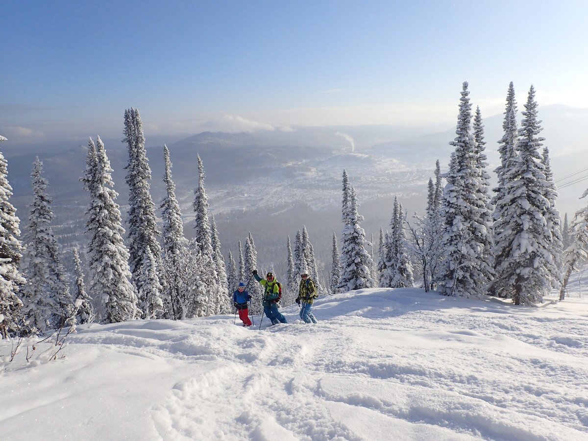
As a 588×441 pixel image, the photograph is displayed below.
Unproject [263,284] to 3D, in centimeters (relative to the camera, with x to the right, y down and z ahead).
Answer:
(-119, 253, 1215)

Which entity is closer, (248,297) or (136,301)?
(248,297)

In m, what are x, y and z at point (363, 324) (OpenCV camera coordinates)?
(2.66, 3.98, 11.80)

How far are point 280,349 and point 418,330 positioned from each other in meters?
5.74

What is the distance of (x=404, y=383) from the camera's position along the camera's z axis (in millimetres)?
5516

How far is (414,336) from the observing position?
375 inches

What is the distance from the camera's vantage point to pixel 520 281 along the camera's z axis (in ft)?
72.4

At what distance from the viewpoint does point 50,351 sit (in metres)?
5.57

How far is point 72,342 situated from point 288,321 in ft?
24.4

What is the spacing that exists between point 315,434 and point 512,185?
24.3 meters

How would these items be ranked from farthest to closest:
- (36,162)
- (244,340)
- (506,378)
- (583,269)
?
(583,269) → (36,162) → (244,340) → (506,378)

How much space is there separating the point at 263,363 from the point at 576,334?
9875 mm

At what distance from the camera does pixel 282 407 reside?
15.8ft

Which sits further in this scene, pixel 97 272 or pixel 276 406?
pixel 97 272

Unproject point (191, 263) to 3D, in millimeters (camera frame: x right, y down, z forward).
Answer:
(-10045, 4264, 30234)

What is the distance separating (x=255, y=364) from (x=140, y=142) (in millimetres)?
28725

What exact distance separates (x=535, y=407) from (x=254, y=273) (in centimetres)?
978

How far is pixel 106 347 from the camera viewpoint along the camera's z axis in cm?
733

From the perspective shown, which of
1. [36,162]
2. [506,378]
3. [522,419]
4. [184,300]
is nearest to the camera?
[522,419]

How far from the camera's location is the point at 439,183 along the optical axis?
146 ft

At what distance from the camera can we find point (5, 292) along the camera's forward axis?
46.2 feet

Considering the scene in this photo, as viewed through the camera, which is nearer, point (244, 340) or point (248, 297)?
point (244, 340)

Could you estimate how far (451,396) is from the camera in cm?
477
